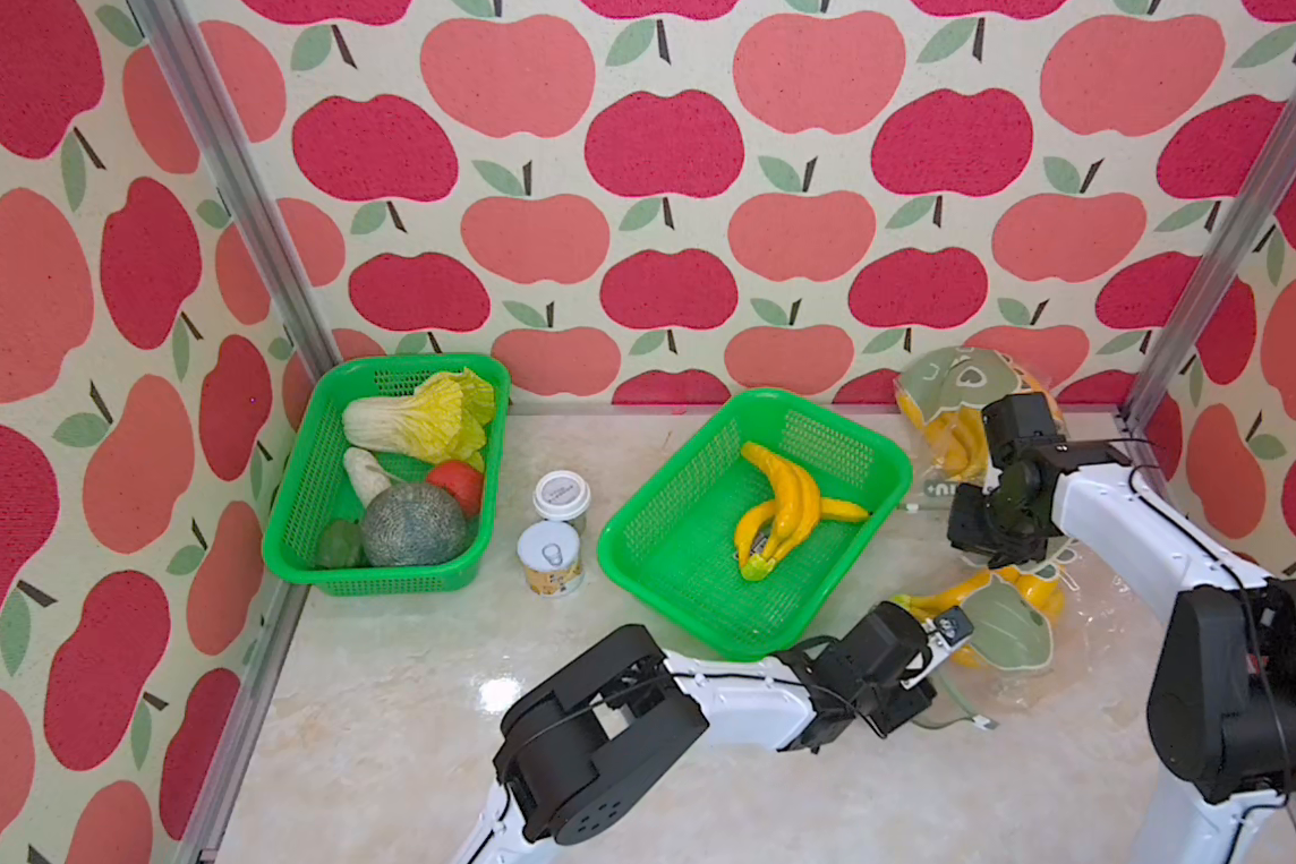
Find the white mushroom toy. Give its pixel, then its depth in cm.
(366, 478), 110.0 cm
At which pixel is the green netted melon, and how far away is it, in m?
(411, 524), 0.960 m
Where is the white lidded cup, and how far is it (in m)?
(562, 496), 1.048 m
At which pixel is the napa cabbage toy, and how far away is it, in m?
(446, 418), 1.086 m
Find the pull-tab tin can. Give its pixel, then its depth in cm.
(550, 552), 100.8 cm
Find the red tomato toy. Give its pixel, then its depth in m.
(454, 476), 1.066 m
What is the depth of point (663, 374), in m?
1.23
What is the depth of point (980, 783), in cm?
88.8
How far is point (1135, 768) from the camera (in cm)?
89.4
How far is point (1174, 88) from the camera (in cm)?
91.9
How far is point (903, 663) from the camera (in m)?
0.76
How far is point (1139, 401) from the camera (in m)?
1.23
